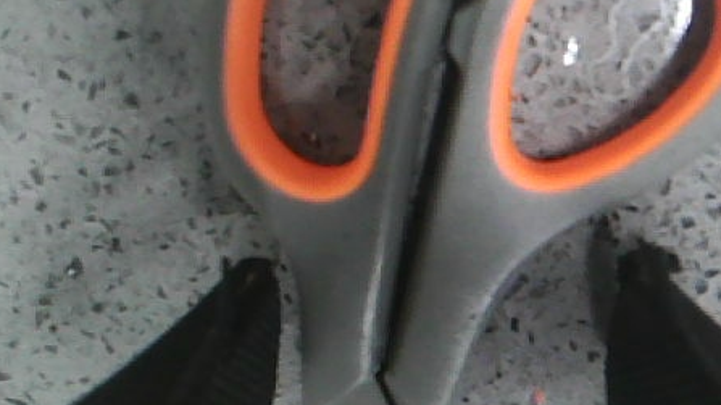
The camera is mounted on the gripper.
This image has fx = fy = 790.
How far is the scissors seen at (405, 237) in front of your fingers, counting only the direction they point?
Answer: 1.2 centimeters
